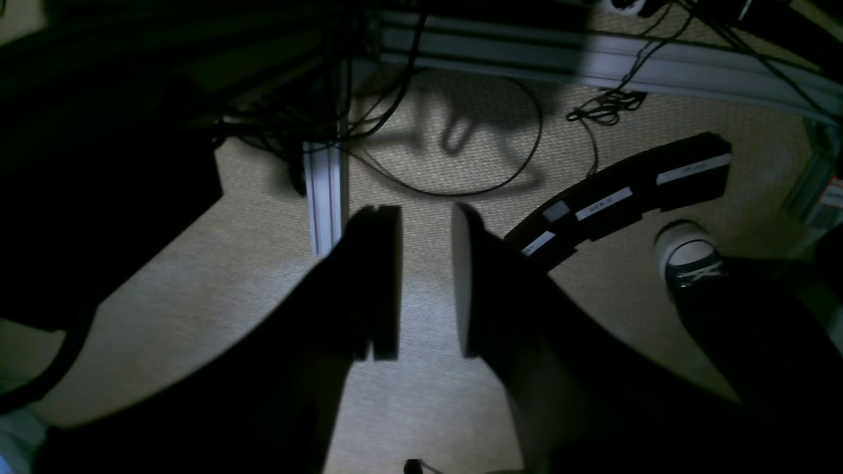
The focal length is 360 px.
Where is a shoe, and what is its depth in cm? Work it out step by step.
Pixel: (687, 253)
Edges: (678, 221), (695, 284)
Apparent size = sqrt((695 - 678)^2 + (284 - 221)^2) = 65 px
Real size ≈ 12.8 cm
Depth = focal length * real size / apparent size = 360 * 12.8 / 65 = 70.9 cm
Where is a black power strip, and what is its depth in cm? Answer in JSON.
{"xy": [625, 193], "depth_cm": 60.8}
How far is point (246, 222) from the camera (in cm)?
77.4
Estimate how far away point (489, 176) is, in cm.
71.8
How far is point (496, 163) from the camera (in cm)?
70.3
